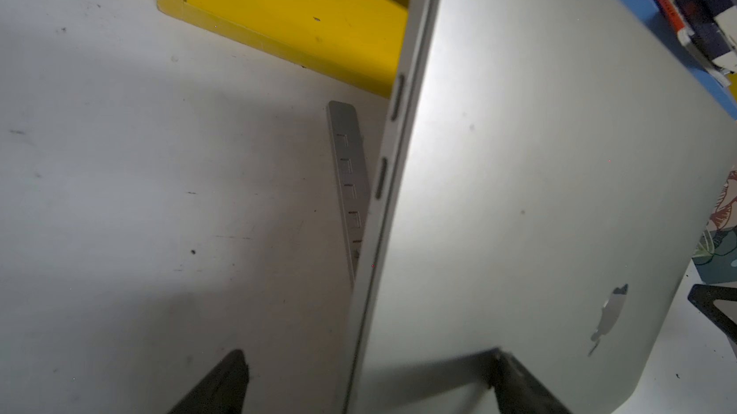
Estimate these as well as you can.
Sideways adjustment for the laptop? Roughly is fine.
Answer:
right 0.05 m
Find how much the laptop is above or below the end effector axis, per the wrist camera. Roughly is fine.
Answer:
up 0.06 m
